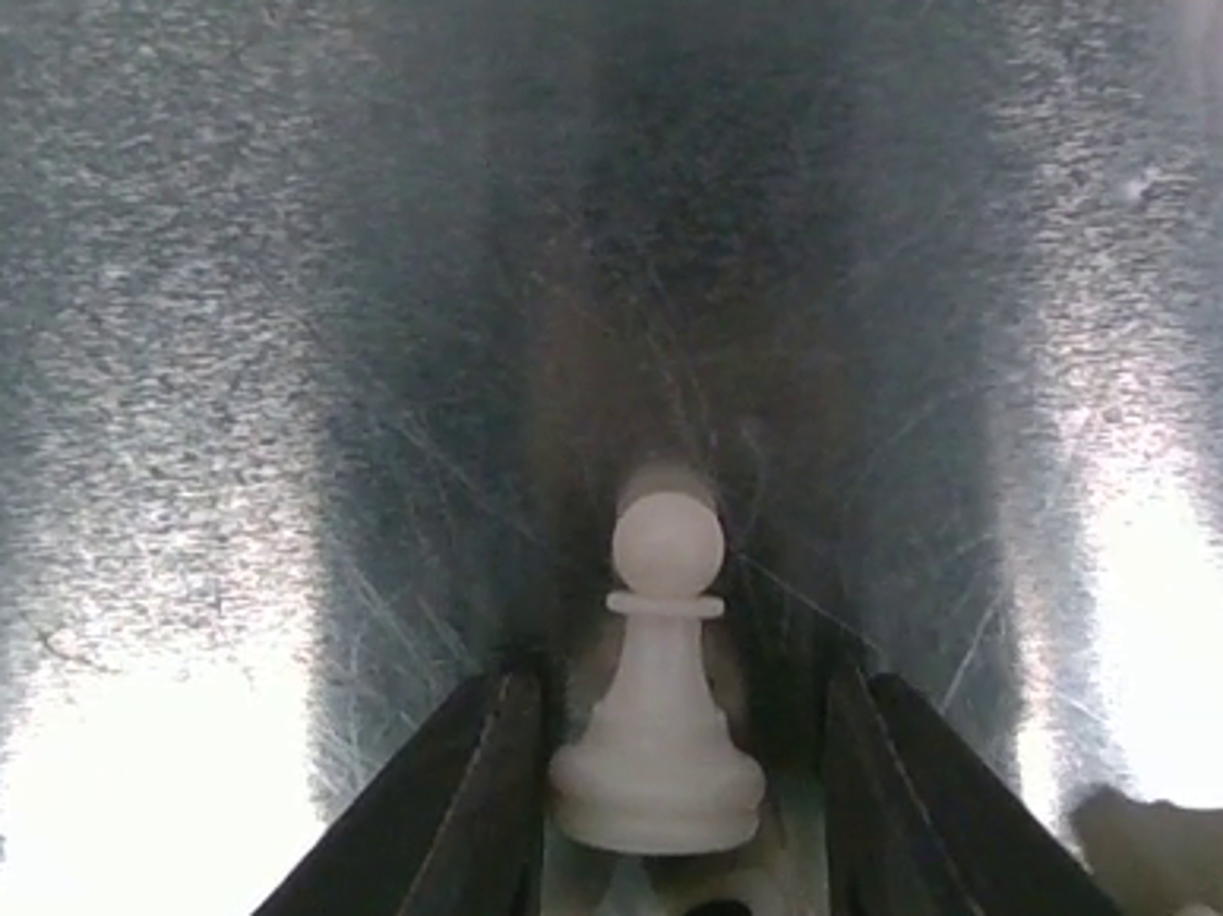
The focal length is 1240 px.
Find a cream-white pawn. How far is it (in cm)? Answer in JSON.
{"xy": [655, 778], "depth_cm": 9.1}
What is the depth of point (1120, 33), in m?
0.094
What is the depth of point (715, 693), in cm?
9.8
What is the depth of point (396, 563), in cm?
9.7
